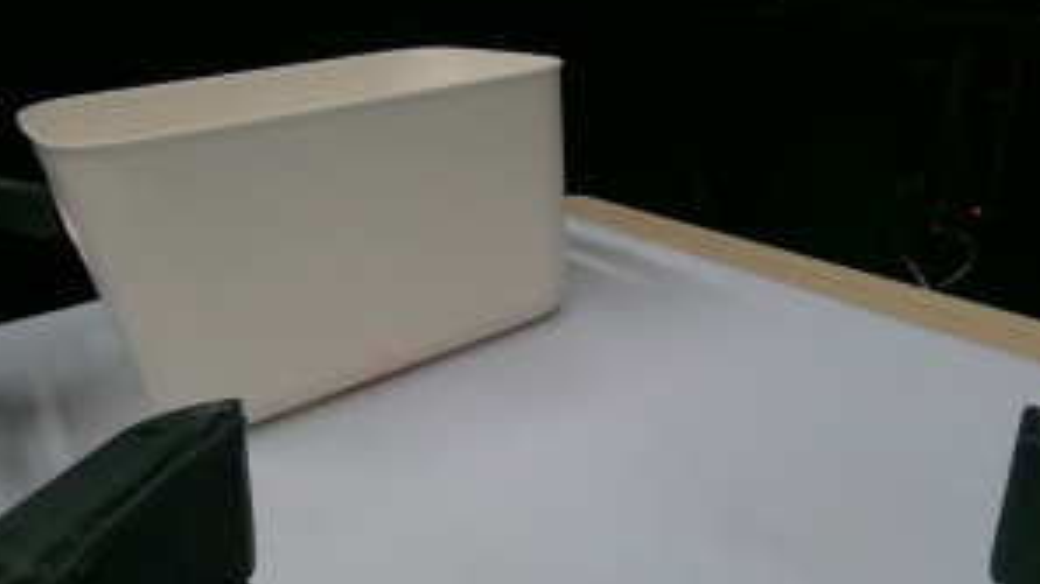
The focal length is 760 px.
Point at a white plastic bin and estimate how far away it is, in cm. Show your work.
Pixel: (313, 204)
Opposite edges: (90, 269), (561, 202)
Apparent size = √((561 − 90)² + (269 − 202)²) = 476 px
True size ≈ 23.7 cm
Depth = focal length × true size / apparent size = 760 × 23.7 / 476 = 37.8 cm
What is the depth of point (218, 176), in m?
0.319
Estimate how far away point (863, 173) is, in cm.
133.9
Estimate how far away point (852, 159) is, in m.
1.332
